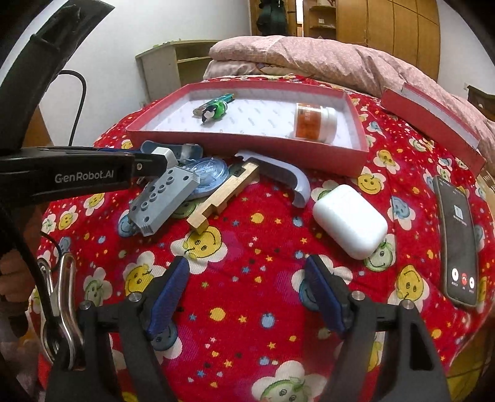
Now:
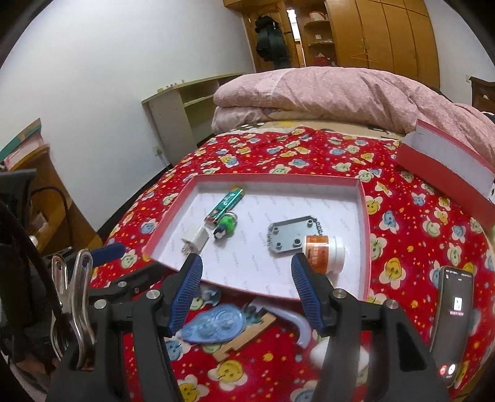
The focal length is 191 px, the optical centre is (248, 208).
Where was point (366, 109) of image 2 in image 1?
[357, 74]
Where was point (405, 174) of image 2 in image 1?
[390, 116]
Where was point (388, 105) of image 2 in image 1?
[378, 75]
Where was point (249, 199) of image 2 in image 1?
[240, 101]
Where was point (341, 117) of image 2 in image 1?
[331, 78]
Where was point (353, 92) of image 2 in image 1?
[346, 59]
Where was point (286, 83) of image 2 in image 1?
[282, 44]
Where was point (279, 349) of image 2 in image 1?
[271, 210]
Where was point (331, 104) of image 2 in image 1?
[323, 65]
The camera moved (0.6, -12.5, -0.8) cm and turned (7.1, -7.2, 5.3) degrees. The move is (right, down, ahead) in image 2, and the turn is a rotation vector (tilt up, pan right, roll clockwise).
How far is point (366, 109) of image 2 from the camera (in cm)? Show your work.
In image 1: (357, 74)
Lens distortion: too large to triangulate
Depth by eye ≈ 50.4 cm
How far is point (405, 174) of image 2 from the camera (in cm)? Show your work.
In image 1: (390, 116)
Lens distortion: too large to triangulate
Depth by eye ≈ 28.4 cm
